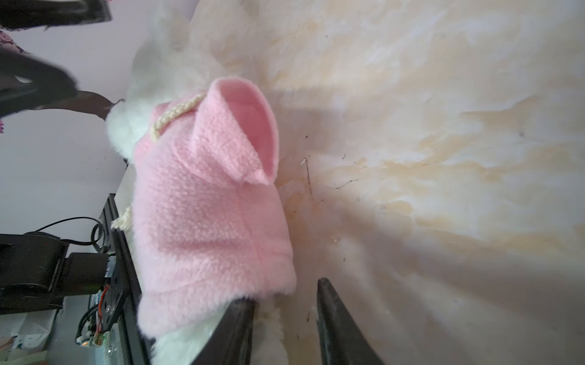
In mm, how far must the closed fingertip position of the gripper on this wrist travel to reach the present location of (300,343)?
63

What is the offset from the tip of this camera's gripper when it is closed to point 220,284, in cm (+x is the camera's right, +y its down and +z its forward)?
(-2.4, -1.0, -1.4)

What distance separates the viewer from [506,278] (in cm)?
8.5

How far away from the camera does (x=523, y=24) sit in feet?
0.34

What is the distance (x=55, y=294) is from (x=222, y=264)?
416 mm

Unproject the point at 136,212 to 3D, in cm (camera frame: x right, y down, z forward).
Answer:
(-6.6, 1.7, 9.2)

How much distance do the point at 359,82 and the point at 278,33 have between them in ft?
0.51

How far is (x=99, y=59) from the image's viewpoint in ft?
1.74

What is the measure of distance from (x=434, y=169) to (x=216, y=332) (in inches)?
4.87

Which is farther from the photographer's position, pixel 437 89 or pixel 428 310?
pixel 437 89

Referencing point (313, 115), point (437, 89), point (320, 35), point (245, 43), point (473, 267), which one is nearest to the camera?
point (473, 267)

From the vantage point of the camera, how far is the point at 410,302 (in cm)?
10.2

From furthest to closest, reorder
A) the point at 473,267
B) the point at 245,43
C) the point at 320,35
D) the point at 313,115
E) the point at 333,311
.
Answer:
the point at 245,43
the point at 320,35
the point at 313,115
the point at 473,267
the point at 333,311

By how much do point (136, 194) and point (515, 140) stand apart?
179mm

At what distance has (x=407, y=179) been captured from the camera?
0.12 metres

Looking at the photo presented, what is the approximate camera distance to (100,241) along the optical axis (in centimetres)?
46.4

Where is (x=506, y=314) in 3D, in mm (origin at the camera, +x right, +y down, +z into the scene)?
(89, 53, 82)

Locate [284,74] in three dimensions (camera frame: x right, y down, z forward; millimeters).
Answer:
(0, -100, 224)

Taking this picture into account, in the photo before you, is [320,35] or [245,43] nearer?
[320,35]

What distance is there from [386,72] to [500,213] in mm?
103

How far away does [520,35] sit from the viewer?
0.343 ft

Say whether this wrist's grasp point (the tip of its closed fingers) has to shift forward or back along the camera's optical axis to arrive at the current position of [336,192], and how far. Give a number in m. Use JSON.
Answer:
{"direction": "forward", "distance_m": 0.050}

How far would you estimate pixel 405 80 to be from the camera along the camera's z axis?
0.14 meters

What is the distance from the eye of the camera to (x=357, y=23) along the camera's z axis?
178 mm

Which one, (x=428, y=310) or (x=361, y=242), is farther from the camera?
(x=361, y=242)

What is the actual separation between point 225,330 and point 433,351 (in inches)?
3.71

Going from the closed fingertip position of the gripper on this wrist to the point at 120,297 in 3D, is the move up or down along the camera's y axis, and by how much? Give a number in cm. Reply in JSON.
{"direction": "down", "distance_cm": 12.6}
